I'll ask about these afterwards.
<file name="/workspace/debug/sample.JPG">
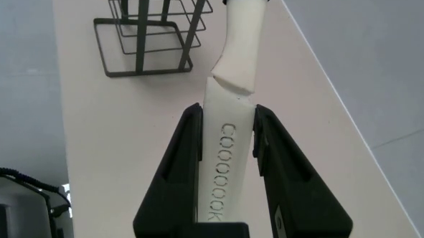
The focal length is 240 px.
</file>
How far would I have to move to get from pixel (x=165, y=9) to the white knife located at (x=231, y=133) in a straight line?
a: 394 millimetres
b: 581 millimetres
a
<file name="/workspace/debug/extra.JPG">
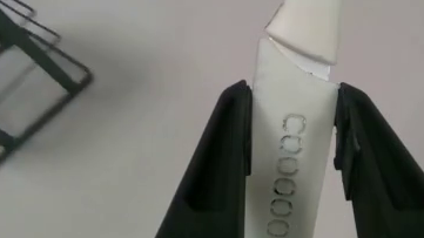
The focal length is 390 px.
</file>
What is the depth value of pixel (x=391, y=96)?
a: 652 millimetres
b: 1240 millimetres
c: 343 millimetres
c
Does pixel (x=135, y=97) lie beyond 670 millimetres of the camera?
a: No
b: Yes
a
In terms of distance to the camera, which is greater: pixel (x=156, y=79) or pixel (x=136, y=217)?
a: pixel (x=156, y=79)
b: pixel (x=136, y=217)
a
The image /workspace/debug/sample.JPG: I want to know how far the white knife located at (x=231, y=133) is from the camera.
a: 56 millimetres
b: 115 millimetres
b
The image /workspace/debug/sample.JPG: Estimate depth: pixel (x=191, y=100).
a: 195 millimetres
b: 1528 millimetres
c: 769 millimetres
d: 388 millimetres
d
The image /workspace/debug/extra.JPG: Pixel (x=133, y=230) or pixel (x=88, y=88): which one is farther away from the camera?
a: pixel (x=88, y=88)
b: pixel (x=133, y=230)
a
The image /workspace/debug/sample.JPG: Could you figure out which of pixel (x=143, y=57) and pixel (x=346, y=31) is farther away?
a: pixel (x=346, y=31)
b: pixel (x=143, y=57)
a
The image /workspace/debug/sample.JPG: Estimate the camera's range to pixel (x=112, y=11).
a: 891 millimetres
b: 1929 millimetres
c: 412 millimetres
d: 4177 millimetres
c
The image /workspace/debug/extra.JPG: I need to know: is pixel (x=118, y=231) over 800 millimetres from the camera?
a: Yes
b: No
b
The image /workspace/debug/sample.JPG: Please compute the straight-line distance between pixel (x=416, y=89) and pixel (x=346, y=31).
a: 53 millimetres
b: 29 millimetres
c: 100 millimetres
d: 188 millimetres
d
